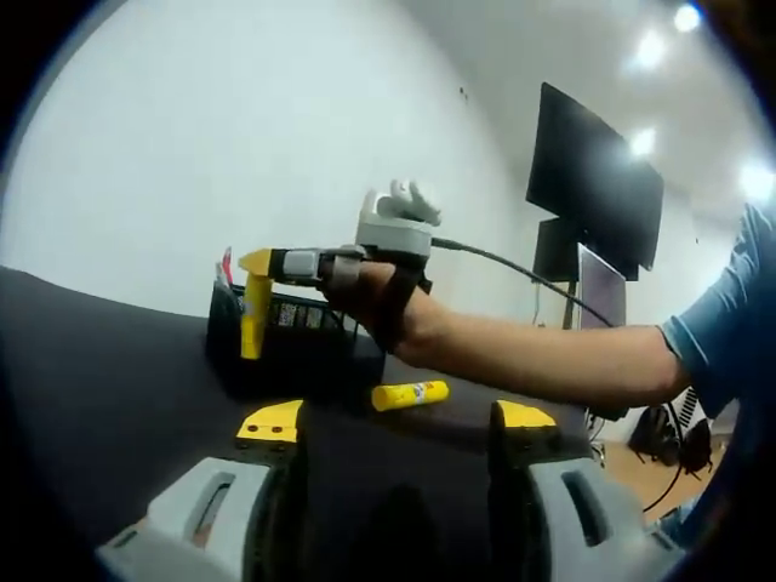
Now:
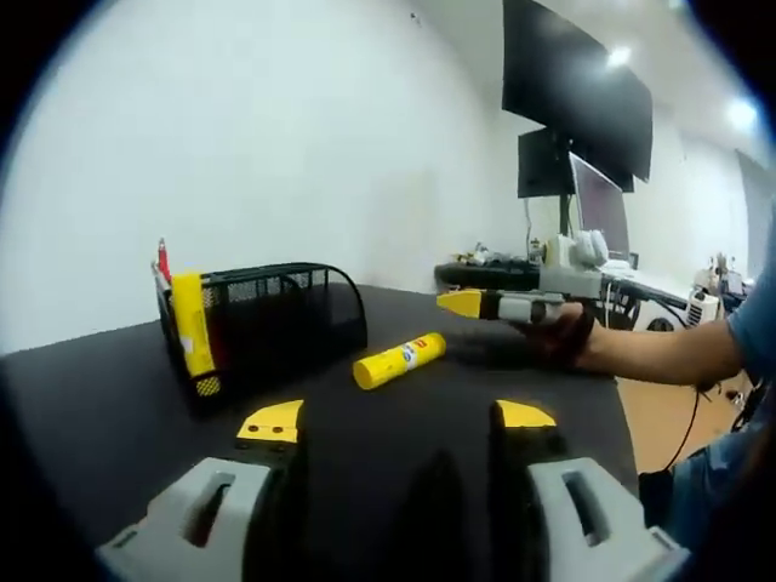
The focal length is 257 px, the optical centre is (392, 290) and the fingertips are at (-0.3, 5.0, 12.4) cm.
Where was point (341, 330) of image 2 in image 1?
[361, 363]
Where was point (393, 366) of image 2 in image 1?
[405, 397]
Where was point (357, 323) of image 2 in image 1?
[375, 360]
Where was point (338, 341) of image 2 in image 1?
[357, 374]
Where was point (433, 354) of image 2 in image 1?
[438, 396]
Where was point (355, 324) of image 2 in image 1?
[374, 361]
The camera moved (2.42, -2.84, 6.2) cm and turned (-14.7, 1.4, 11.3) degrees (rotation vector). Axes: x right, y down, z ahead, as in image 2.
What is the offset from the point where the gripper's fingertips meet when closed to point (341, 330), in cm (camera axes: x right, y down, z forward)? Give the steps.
Same point in image 1: (361, 363)
Lens distortion: too large to triangulate
Estimated depth ≈ 30.2 cm
Right of the camera ≈ -6.2 cm
Down from the camera ≈ 4.8 cm
From the fingertips = (right, down, depth) − fingertips = (-6.2, 4.8, 30.2) − (-0.3, 5.0, 12.4) = (-5.9, -0.2, 17.8) cm
Between the fingers? no
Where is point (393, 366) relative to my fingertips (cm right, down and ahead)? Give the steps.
Same point in image 1: (405, 397)
Lens distortion: too large to triangulate
Estimated depth ≈ 23.5 cm
Right of the camera ≈ 0.1 cm
Down from the camera ≈ 7.2 cm
From the fingertips = (right, down, depth) − fingertips = (0.1, 7.2, 23.5) − (-0.3, 5.0, 12.4) = (0.4, 2.2, 11.1) cm
Between the fingers? no
